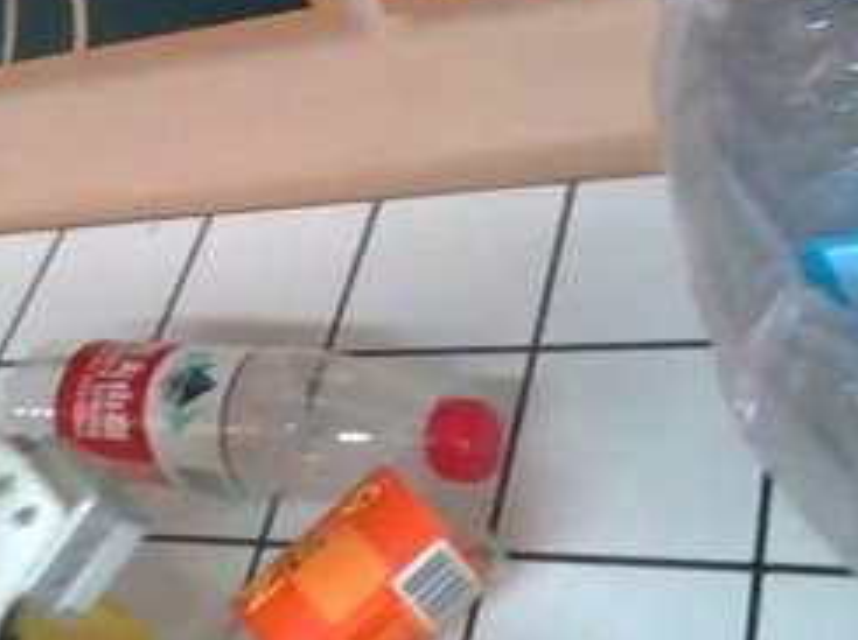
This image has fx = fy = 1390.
the bottle located at (211,421) camera range (cm) = 56
gripper opening for the bottle located at (211,421) (cm) = 6
